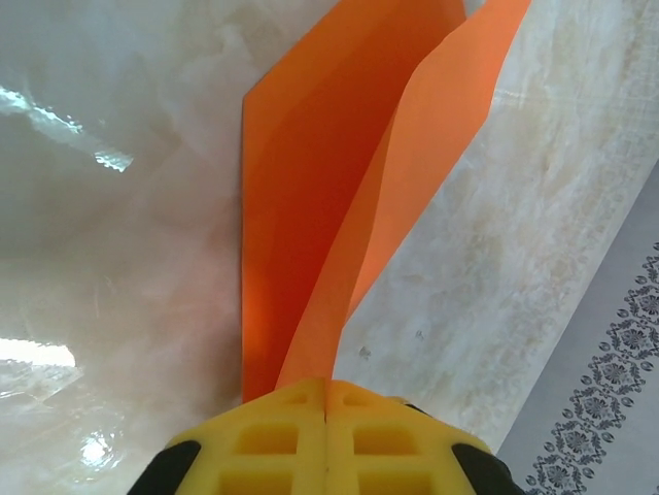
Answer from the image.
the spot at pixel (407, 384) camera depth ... 26 cm.
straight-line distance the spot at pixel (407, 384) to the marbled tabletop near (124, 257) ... 21 cm.
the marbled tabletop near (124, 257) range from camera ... 11 cm.
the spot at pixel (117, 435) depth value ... 13 cm.
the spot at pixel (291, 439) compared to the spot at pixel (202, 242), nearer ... The spot at pixel (291, 439).
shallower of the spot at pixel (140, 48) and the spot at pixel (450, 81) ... The spot at pixel (140, 48).
